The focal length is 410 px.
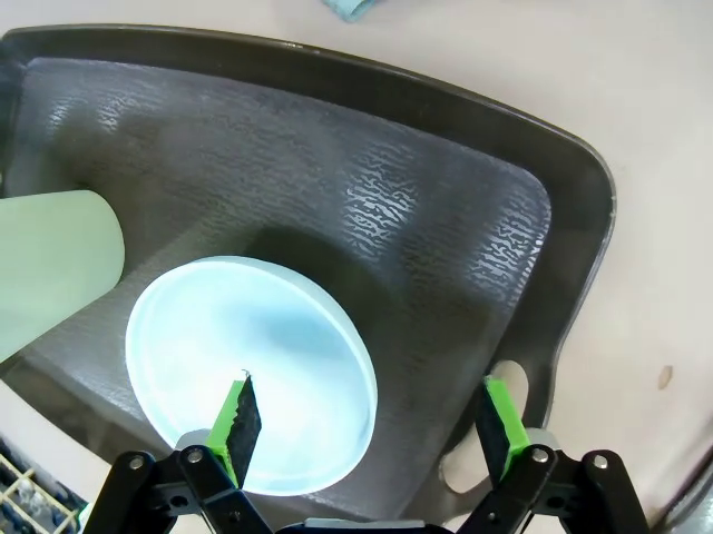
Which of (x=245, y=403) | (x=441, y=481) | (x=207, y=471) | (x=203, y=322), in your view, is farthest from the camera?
(x=441, y=481)

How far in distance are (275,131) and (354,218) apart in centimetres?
5.3

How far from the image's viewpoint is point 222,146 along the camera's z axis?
0.18 m

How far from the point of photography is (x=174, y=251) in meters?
0.21

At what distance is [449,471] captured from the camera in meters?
0.20

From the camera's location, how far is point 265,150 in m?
0.18

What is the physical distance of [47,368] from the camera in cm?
28.1

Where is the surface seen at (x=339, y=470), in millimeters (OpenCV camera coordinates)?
(-4, 84, 166)

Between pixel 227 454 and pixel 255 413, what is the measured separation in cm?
3.5

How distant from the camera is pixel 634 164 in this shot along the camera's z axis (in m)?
0.13

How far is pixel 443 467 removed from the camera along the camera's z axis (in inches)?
8.01

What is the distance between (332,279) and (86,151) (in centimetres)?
17.4

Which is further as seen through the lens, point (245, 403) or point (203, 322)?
point (203, 322)

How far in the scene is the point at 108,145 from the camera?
201 millimetres

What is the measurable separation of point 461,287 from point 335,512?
6.81 inches

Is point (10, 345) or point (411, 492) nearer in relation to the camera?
point (10, 345)

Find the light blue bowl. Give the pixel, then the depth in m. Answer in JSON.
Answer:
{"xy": [246, 356], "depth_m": 0.172}

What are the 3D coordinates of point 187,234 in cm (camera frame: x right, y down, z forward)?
(-8.4, -2.4, 20.2)
